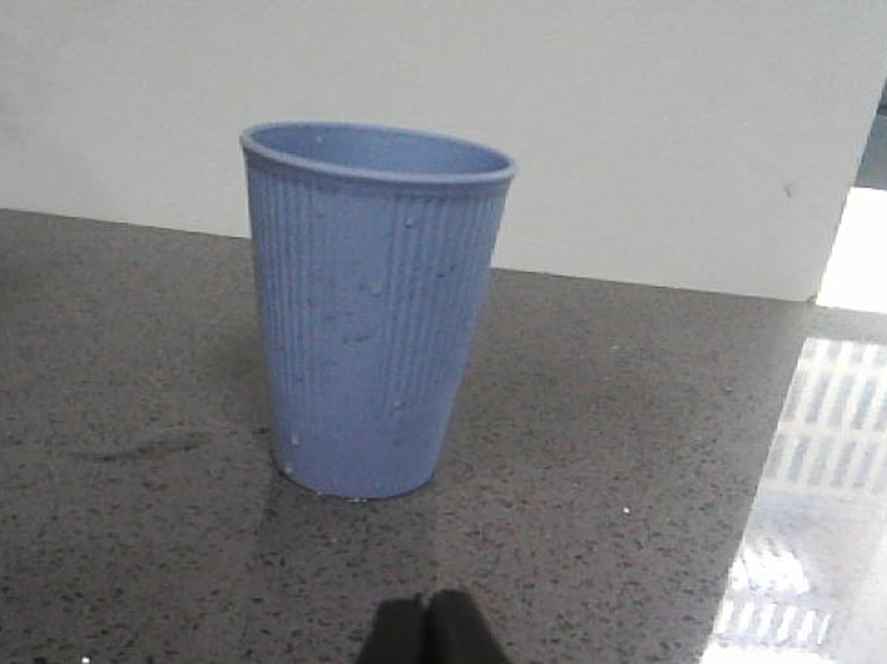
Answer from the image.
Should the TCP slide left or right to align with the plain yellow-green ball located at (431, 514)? plain yellow-green ball not visible
